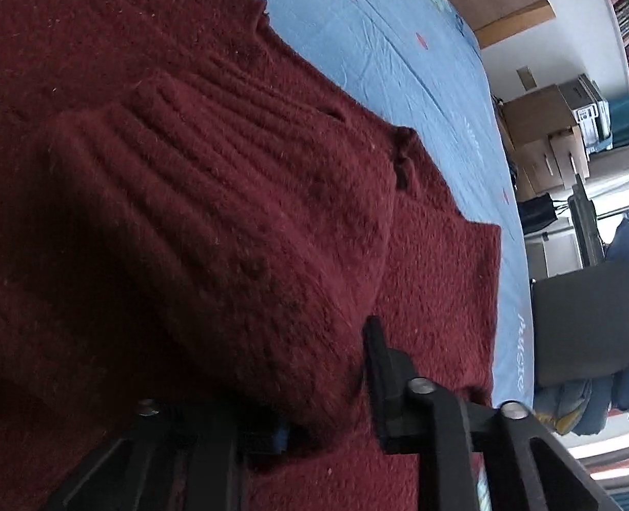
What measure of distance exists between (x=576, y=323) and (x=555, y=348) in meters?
0.108

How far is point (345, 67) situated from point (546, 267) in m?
1.858

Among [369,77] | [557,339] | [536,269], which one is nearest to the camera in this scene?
[369,77]

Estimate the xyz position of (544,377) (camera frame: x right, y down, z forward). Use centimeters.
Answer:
(75.0, 42.0, 78.6)

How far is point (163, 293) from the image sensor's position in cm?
8.5

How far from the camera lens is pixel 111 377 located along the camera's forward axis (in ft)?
0.295

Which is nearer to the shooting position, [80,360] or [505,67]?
[80,360]

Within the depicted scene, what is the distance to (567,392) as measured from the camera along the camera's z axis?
754mm

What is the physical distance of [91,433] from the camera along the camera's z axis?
81 mm

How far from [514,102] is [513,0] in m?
0.704

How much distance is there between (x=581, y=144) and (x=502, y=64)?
633 mm

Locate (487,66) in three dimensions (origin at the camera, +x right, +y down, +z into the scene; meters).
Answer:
(0.968, -1.059, 1.356)

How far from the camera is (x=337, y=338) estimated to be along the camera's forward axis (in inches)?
3.87

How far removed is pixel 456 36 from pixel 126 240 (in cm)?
133.9

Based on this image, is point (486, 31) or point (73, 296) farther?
point (486, 31)

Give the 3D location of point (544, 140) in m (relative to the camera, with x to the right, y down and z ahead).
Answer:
(1.220, -0.598, 1.271)

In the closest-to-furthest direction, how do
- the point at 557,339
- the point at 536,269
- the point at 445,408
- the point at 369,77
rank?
the point at 445,408 → the point at 369,77 → the point at 557,339 → the point at 536,269

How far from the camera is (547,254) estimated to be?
1.569m

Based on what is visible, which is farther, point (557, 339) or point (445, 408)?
point (557, 339)

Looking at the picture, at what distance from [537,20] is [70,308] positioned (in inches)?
73.97

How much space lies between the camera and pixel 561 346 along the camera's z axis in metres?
0.774

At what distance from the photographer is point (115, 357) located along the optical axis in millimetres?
92

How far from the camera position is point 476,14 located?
105.8 cm
